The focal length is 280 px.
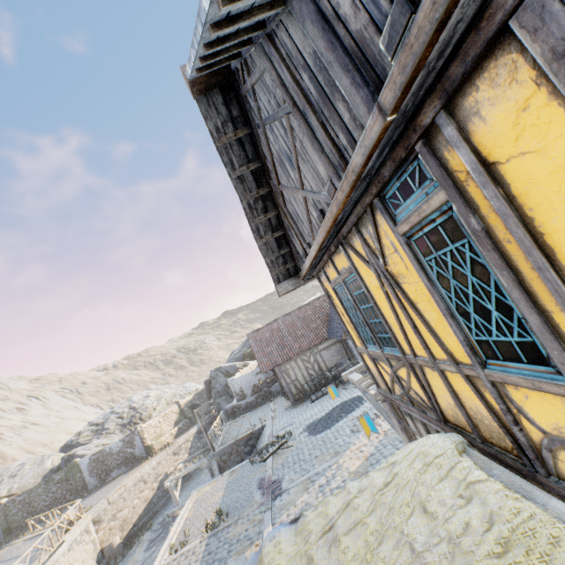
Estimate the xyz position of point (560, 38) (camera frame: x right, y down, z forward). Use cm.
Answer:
(102, -90, 104)

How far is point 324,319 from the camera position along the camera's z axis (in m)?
22.1

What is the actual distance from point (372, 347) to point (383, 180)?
3.45 meters

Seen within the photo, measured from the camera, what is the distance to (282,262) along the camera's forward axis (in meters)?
6.44

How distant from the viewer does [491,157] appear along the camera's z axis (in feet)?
4.97

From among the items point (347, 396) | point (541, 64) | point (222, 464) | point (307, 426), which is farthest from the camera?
point (222, 464)

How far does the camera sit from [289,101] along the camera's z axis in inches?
110

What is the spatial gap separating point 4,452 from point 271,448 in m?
59.6

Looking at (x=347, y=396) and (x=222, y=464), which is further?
(x=222, y=464)

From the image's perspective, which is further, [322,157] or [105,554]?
[105,554]

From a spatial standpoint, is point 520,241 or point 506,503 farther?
point 506,503

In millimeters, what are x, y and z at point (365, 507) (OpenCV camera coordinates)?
(849, 2310, 2904)

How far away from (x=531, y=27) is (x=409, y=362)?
11.3 feet

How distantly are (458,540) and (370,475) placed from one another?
131cm

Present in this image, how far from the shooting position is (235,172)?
4.91m

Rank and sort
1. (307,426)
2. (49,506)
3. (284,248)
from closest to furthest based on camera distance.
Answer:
(284,248), (307,426), (49,506)

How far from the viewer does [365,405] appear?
13.7 metres

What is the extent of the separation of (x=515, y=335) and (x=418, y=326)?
3.92ft

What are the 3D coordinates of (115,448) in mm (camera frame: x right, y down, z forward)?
(-16553, 16466, 27953)

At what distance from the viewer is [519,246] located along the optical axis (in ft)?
5.26

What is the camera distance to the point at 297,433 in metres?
14.6

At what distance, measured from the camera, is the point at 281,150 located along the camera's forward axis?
3814 mm

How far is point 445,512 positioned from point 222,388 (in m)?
34.9
